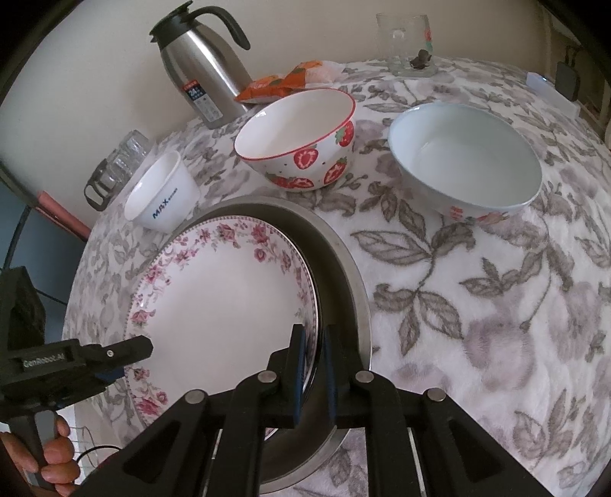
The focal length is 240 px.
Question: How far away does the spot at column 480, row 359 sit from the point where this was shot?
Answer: 11 cm

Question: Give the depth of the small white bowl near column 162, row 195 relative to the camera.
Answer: 22 cm

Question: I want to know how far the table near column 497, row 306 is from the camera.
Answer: 12 cm

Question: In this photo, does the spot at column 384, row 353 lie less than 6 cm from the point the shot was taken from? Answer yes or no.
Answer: no

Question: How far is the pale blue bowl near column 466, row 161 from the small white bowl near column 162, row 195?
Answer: 31 cm

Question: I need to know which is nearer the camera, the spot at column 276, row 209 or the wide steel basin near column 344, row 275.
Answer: the wide steel basin near column 344, row 275

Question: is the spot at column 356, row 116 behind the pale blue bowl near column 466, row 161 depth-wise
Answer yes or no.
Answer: yes

